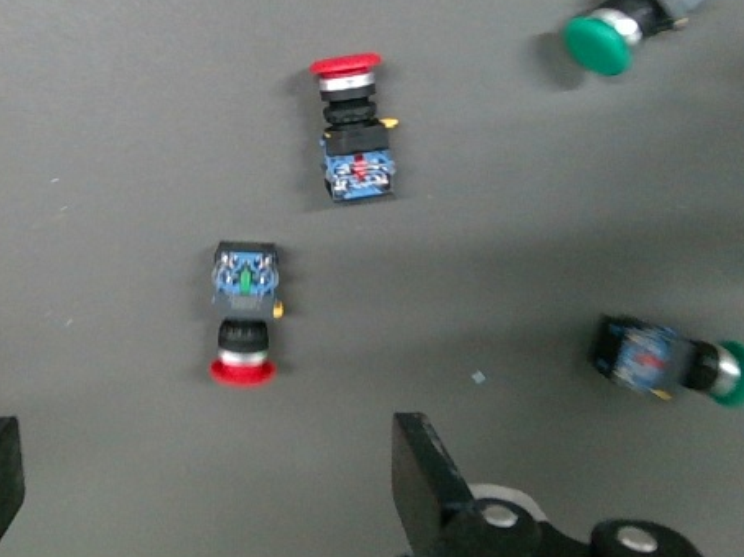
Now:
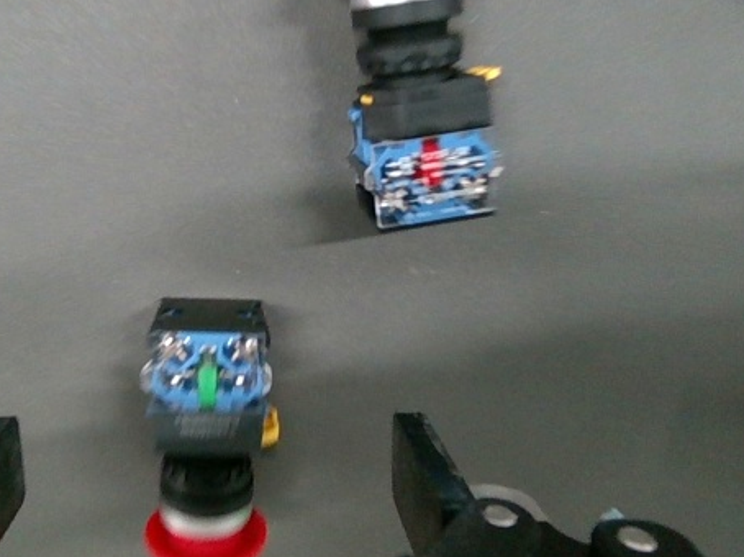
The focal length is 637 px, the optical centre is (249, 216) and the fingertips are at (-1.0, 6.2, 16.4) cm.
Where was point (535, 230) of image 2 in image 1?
[419, 204]
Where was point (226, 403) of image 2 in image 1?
[255, 292]
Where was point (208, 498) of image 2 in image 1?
[244, 343]
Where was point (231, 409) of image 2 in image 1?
[257, 295]
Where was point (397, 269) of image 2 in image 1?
[347, 226]
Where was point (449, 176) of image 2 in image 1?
[368, 173]
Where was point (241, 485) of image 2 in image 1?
[262, 337]
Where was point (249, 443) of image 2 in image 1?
[267, 314]
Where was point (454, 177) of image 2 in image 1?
[371, 174]
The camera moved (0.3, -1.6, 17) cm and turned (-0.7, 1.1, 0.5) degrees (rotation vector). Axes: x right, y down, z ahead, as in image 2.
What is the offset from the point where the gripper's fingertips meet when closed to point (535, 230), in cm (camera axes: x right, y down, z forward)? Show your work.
In image 1: (419, 204)
Lens distortion: small
With the camera's turn undone = (419, 204) rotated by (0.7, -1.1, -0.5) degrees = (406, 195)
Parallax in x = 406 - 535 = -129 px
Pixels from centre = 406 - 249 = 157 px
Depth = (focal length · move right - pixels from centre · move ahead) / parallax = (637 · 0.3 - 157 · 17) / (-129) = (191.1 - 2669) / (-129) = -2477.9 / (-129) = 19.2 cm
Right of the camera = (x - centre x) · depth / focal length = (535 - 249) · 19.2 / 637 = 8.6 cm
Down from the camera = (y - centre y) · depth / focal length = (230 - 216) · 19.2 / 637 = 0.4 cm
From the fingertips = (right, down, depth) - fingertips = (8.6, 0.4, 19.2) - (-1.0, 6.2, 16.4) = (9.6, -5.8, 2.8) cm
Would the fingertips close on that exact spot? no
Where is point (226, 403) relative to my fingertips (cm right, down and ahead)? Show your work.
In image 1: (255, 292)
Lens distortion: small
With the camera's turn undone = (255, 292) rotated by (0.7, -1.1, -0.5) degrees = (243, 284)
Parallax in y = 284 - 403 = -119 px
Pixels from centre = 284 - 216 = 68 px
Depth = (focal length · move down - pixels from centre · move ahead) / parallax = (637 · (-1.6) - 68 · 17) / (-119) = (-1019.2 - 1156) / (-119) = -2175.2 / (-119) = 18.3 cm
Right of the camera = (x - centre x) · depth / focal length = (226 - 249) · 18.3 / 637 = -0.7 cm
Down from the camera = (y - centre y) · depth / focal length = (403 - 216) · 18.3 / 637 = 5.4 cm
From the fingertips = (right, down, depth) - fingertips = (-0.7, 5.4, 18.3) - (-1.0, 6.2, 16.4) = (0.3, -0.8, 1.9) cm
Would the fingertips close on that exact spot? no
